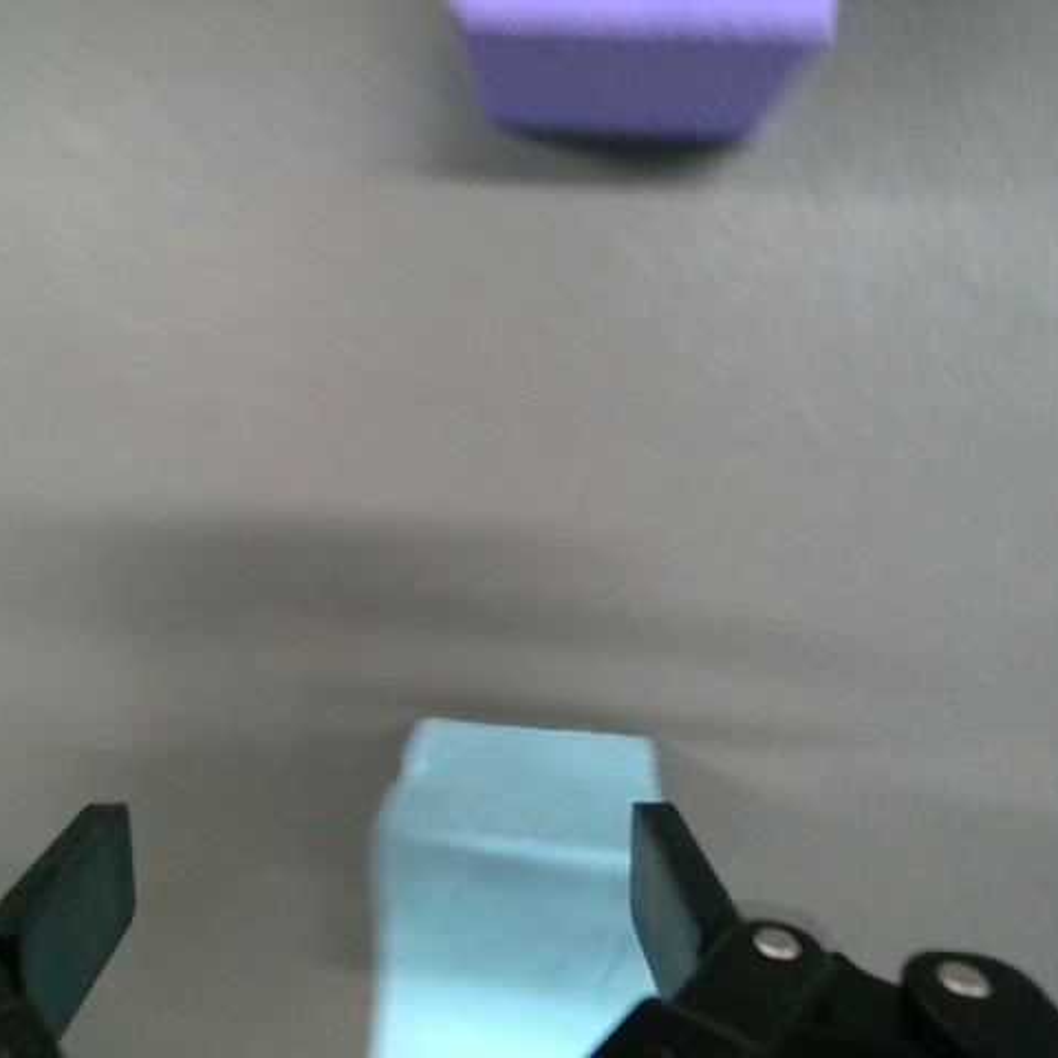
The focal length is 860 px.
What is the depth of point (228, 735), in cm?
23.8
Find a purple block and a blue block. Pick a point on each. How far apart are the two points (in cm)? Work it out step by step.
Purple block: at (635, 58), depth ≈ 16.3 cm
Blue block: at (512, 904), depth ≈ 18.9 cm
Difference in the image plane ≈ 17.5 cm
Depth difference = 18.9 - 16.3 = 2.6 cm
Straight-line distance = sqrt(difference in the image plane^2 + depth difference^2) = sqrt(17.5^2 + 2.6^2) = 17.7 cm
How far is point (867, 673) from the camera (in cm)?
20.7
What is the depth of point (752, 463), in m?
0.20
